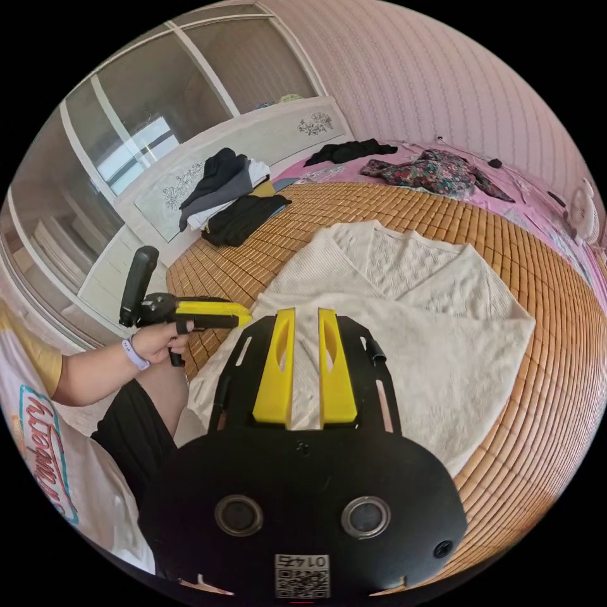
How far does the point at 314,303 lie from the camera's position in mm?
311

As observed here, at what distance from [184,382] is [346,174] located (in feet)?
3.337

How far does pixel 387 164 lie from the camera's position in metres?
0.574

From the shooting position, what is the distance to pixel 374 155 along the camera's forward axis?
76.8 cm

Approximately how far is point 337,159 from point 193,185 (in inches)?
33.92

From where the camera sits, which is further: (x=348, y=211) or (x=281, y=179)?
(x=281, y=179)

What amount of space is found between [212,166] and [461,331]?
824 mm

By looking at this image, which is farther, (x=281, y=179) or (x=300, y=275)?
(x=281, y=179)

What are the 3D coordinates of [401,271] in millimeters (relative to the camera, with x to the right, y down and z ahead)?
(179, -69, 291)

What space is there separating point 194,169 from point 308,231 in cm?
86.9

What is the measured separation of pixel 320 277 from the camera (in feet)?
1.130

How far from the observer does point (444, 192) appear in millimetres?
377

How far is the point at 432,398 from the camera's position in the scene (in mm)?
166

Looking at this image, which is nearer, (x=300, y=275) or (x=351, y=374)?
(x=351, y=374)

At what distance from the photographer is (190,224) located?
0.517 m

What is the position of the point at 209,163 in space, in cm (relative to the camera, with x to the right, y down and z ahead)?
(-34.6, -53.3, 46.2)

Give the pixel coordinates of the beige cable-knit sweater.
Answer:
[411,297]

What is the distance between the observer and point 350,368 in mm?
75
